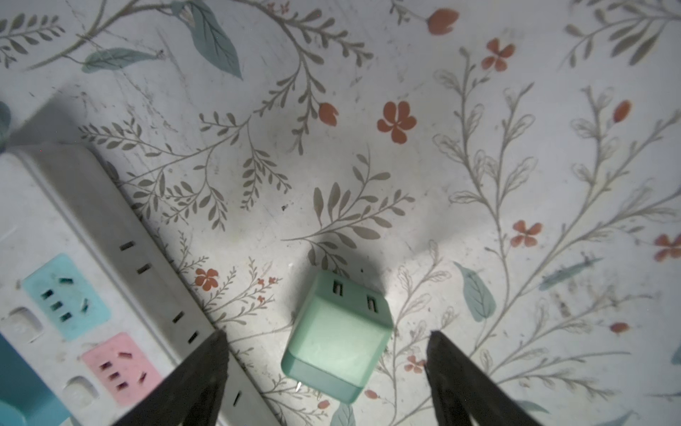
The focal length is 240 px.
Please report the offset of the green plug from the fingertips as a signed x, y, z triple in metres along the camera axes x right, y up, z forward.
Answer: [0.005, -0.003, 0.014]
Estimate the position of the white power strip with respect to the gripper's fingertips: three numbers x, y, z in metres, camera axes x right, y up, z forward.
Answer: [-0.105, 0.044, 0.013]
